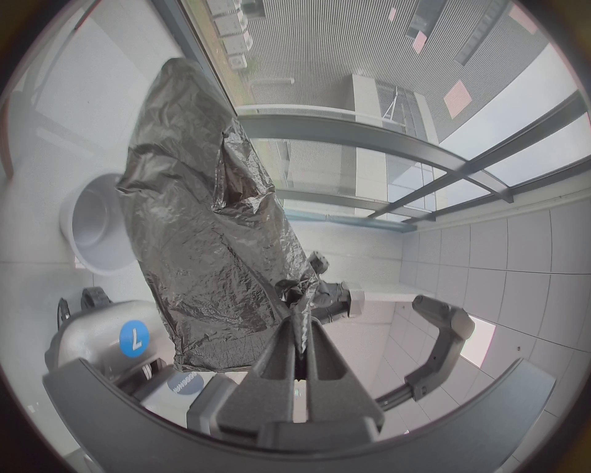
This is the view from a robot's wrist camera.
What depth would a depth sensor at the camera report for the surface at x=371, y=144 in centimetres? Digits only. 85.5
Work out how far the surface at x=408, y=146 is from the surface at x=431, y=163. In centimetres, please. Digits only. 20.8
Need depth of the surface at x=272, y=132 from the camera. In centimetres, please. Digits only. 89.6
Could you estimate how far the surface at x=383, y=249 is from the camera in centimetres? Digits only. 358.6
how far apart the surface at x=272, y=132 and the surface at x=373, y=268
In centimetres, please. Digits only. 367.7
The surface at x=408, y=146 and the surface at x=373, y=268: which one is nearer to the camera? surface at x=408, y=146
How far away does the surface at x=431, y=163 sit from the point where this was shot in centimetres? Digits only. 84.4
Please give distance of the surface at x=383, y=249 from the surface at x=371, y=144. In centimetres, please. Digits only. 332.0
